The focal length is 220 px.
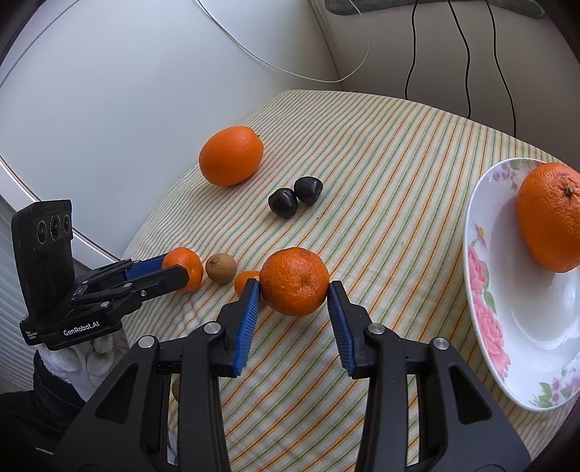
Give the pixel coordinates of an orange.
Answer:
(551, 216)

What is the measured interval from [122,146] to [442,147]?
0.41m

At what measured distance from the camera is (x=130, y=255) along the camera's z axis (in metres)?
0.28

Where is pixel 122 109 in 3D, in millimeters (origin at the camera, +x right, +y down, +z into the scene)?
(-243, -173, 218)

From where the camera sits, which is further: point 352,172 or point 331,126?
point 331,126

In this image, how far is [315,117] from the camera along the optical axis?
0.898 ft

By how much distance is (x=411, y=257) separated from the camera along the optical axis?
13.6 centimetres

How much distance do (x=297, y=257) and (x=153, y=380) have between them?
0.288ft

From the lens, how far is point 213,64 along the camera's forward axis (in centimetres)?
27.5

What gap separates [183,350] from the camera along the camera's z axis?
0.201ft

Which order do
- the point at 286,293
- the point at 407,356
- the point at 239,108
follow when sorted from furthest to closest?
the point at 239,108
the point at 286,293
the point at 407,356

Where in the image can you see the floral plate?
(485, 291)

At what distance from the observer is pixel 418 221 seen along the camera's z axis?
0.483ft

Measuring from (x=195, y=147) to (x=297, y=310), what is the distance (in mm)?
330

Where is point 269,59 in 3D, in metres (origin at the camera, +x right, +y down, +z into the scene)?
(-0.041, -0.320, 0.331)

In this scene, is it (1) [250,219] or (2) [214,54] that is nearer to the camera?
(1) [250,219]

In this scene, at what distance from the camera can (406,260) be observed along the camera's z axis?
0.448ft

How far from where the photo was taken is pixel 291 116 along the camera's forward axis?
0.979ft

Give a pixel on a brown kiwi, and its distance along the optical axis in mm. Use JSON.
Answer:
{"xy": [221, 268], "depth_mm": 167}

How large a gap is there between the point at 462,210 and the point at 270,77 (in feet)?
1.28
